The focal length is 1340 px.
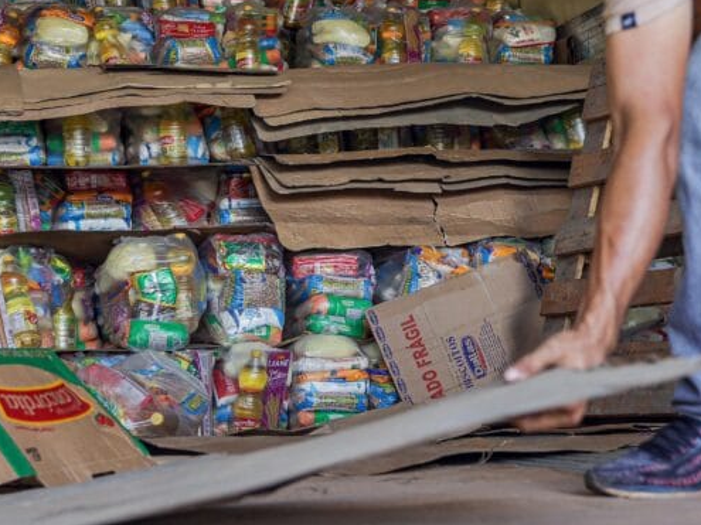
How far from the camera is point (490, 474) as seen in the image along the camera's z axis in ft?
8.12

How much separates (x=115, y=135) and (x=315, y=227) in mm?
702

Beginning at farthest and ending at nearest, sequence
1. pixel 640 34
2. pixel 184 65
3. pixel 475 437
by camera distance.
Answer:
pixel 184 65 > pixel 475 437 > pixel 640 34

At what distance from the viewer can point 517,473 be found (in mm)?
2489

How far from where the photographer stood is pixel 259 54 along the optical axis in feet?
13.9

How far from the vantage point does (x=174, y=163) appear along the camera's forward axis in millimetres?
4221

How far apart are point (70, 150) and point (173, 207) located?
1.28 feet

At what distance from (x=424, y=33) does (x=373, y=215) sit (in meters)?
0.77

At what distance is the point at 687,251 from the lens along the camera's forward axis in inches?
80.3

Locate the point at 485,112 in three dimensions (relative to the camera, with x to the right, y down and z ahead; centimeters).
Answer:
(42, -47, 423)

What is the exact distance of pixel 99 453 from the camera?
270 cm

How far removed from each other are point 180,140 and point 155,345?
2.14 feet

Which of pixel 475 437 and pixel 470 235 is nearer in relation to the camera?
pixel 475 437

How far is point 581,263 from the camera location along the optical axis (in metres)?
3.93

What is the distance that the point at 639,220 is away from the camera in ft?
5.96

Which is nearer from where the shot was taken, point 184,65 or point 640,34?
point 640,34

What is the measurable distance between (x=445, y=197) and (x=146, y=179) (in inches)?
38.8

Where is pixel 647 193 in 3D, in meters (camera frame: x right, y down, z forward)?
(0.40, -0.09, 1.82)

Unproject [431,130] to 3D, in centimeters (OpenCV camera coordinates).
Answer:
(27, -44, 450)

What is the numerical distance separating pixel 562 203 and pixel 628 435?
1401 millimetres

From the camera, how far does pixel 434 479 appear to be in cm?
244

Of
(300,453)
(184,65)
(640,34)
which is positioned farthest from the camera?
(184,65)

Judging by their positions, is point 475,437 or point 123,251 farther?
point 123,251
